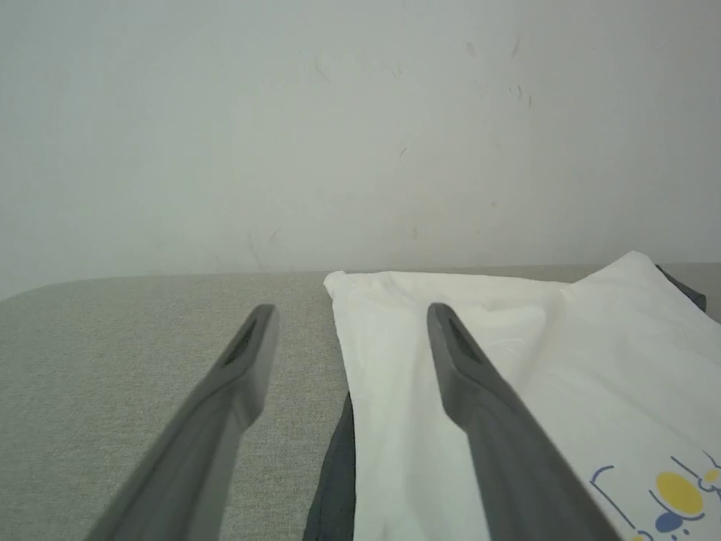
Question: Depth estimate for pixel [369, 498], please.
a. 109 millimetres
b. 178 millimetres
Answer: b. 178 millimetres

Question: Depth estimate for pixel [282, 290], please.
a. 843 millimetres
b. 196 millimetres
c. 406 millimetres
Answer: c. 406 millimetres

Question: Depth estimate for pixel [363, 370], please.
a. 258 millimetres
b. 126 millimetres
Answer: a. 258 millimetres

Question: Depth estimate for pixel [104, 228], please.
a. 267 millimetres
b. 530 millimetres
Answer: b. 530 millimetres

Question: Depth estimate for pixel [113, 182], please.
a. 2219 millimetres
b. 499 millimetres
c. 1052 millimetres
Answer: b. 499 millimetres

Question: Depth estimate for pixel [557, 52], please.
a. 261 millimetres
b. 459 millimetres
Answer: b. 459 millimetres

